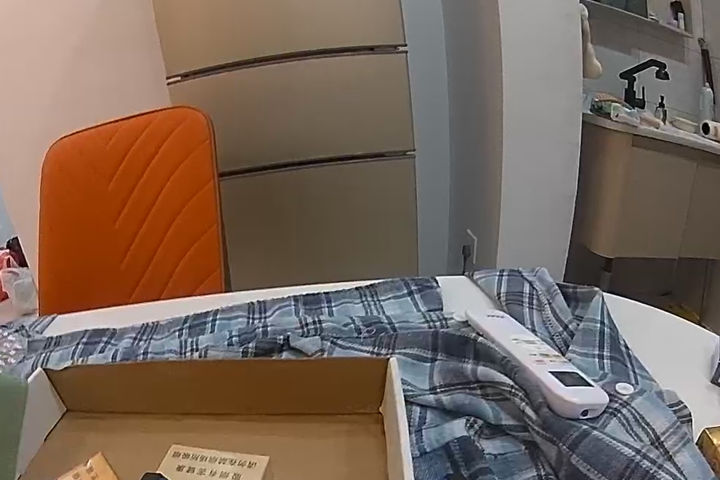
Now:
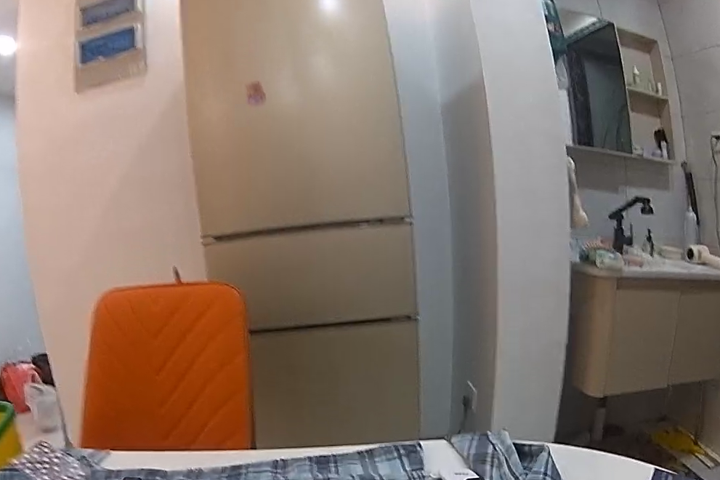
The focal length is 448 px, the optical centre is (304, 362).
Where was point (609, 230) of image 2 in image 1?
[619, 89]
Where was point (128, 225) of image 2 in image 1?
[89, 84]
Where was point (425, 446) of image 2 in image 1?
[441, 282]
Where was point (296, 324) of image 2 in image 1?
[277, 162]
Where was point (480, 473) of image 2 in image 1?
[518, 316]
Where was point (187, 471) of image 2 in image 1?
[140, 326]
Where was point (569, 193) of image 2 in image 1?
[582, 40]
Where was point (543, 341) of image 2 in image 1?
[552, 191]
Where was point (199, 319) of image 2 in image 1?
[157, 150]
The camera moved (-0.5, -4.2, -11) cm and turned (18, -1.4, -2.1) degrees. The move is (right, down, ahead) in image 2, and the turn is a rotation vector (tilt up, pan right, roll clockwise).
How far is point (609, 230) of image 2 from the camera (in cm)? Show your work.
Same point in image 1: (619, 89)
Lens distortion: too large to triangulate
Depth by eye ≈ 142.3 cm
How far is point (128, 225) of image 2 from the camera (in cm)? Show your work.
Same point in image 1: (89, 84)
Lens distortion: too large to triangulate
Depth by eye ≈ 153.5 cm
